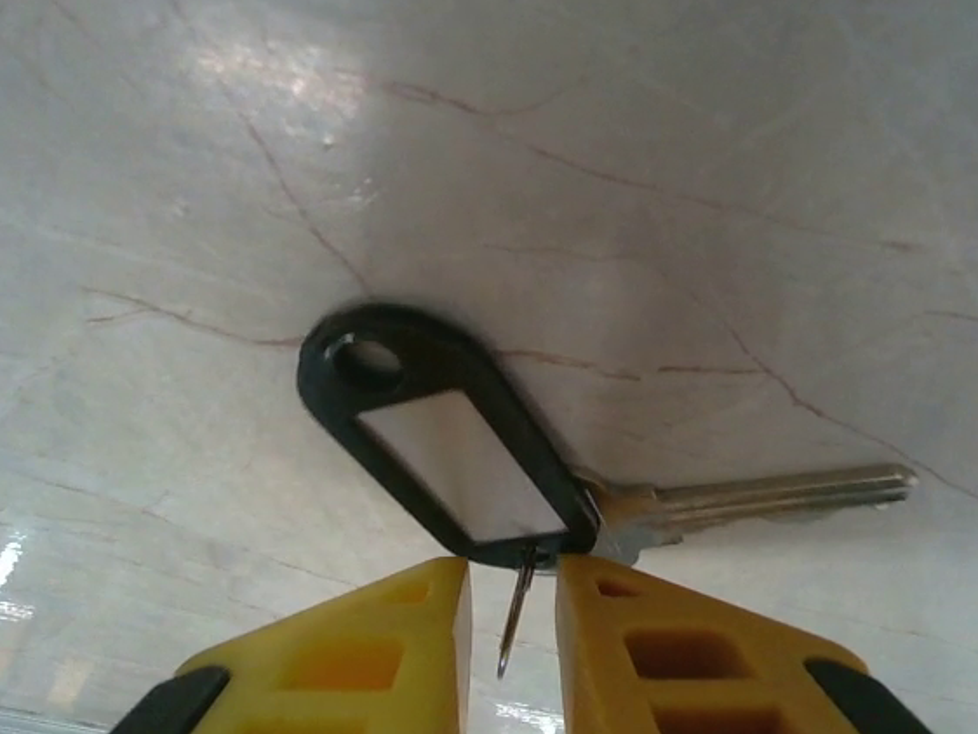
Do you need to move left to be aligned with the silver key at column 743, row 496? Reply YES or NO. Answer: NO
